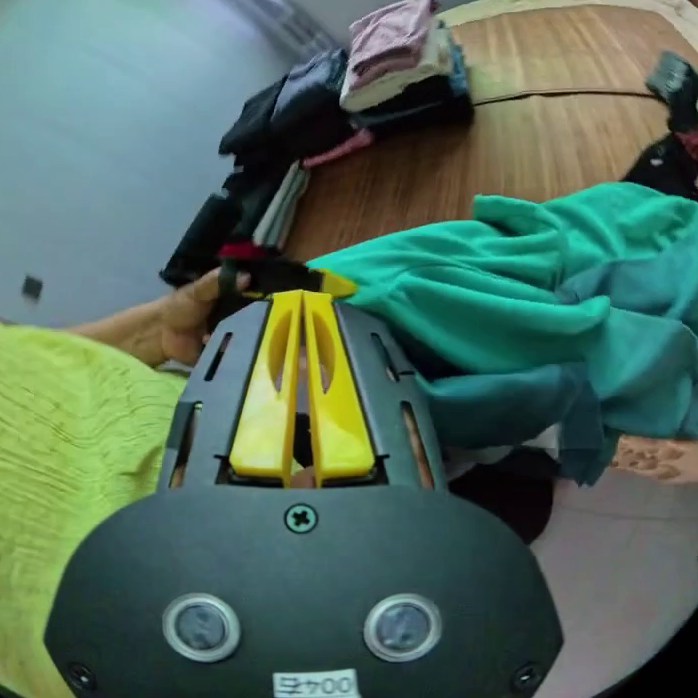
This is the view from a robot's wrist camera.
extra camera distance the spot at pixel (85, 294) compared to the spot at pixel (498, 119) = 19.7 inches
the spot at pixel (124, 122) camera distance = 31.0 inches
lens-to-spot at pixel (343, 89) distance = 19.4 inches
farther from camera (the spot at pixel (93, 176) vs the spot at pixel (401, 78)) = The spot at pixel (93, 176)
